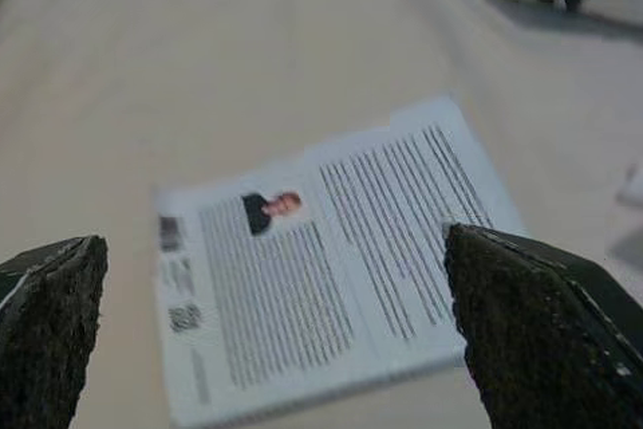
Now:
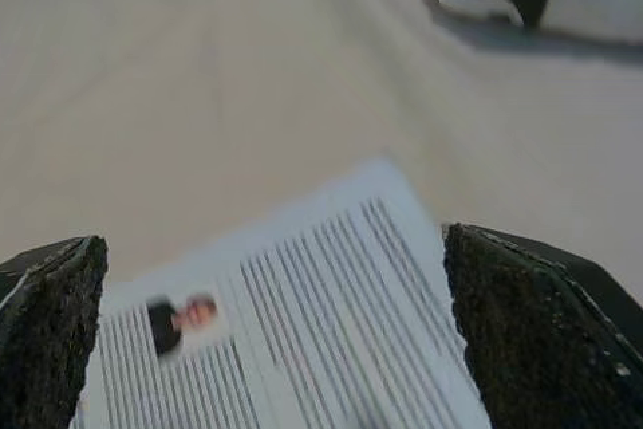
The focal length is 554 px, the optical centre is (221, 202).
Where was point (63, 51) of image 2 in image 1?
[145, 2]
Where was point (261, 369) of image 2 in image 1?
[337, 244]
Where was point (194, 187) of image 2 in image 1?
[273, 117]
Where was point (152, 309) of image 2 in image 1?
[246, 198]
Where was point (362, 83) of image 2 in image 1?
[420, 46]
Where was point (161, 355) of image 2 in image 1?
[254, 232]
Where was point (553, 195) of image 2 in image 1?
[578, 138]
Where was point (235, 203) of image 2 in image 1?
[308, 131]
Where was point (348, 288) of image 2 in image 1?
[409, 191]
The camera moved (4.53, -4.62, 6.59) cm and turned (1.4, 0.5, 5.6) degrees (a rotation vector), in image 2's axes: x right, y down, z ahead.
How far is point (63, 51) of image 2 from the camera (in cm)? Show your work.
In image 1: (145, 2)
Lens distortion: small
Corrected for the turn = (145, 2) rotated by (-1.4, -0.5, -5.6) degrees = (122, 25)
Parallax in x = 122 - 63 = 59 px
Pixels from centre = 122 - 221 = -99 px
Depth = (focal length * move right - pixels from centre * move ahead) / parallax = (554 * 4.53 - (-99) * 6.59) / 59 = (2509.62 - (-652.41)) / 59 = 3162.03 / 59 = 53.6 cm
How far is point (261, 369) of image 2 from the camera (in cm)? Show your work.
In image 1: (337, 244)
Lens distortion: small
Corrected for the turn = (337, 244) rotated by (-1.4, -0.5, -5.6) degrees = (336, 246)
Parallax in y = 246 - 369 = -123 px
Pixels from centre = 246 - 202 = 44 px
Depth = (focal length * move down - pixels from centre * move ahead) / parallax = (554 * (-4.62) - 44 * 6.59) / (-123) = (-2559.48 - 289.96) / (-123) = -2849.44 / (-123) = 23.2 cm
